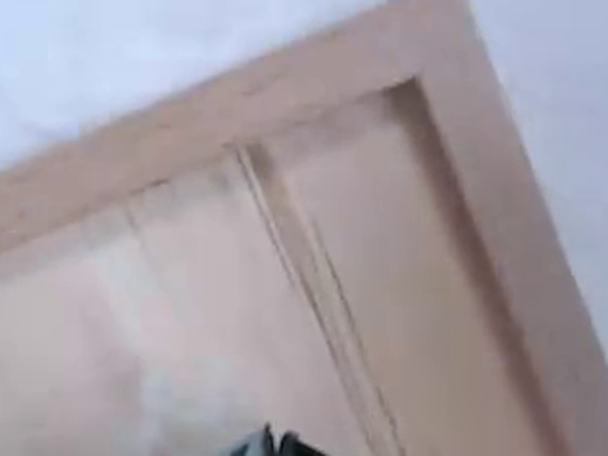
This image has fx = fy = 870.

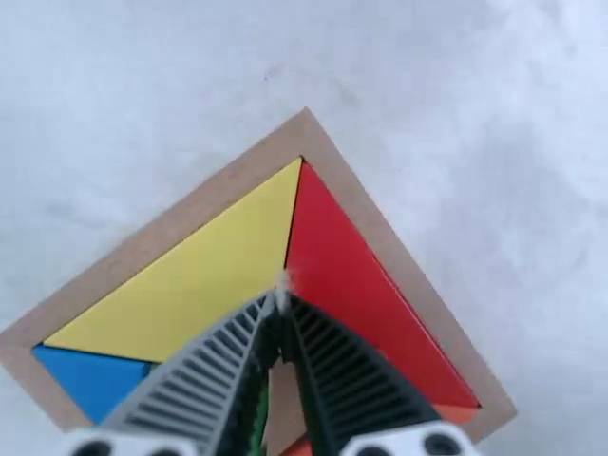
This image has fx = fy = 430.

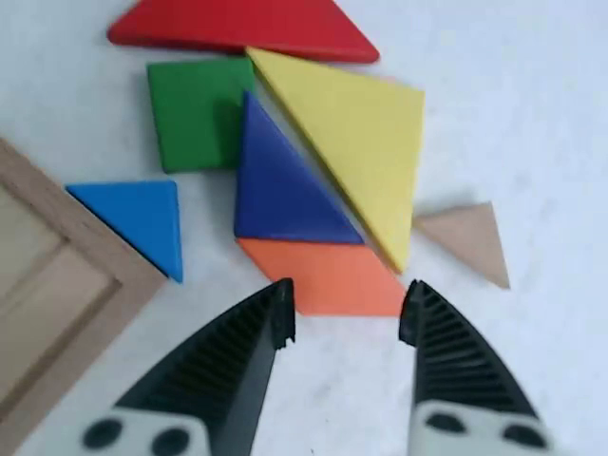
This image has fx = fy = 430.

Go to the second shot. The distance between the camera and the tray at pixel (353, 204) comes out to 13 cm.
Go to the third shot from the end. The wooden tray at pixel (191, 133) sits 13 cm from the camera.
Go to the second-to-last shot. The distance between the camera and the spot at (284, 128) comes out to 13 cm.
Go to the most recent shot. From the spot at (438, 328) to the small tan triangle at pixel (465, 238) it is 7 cm.
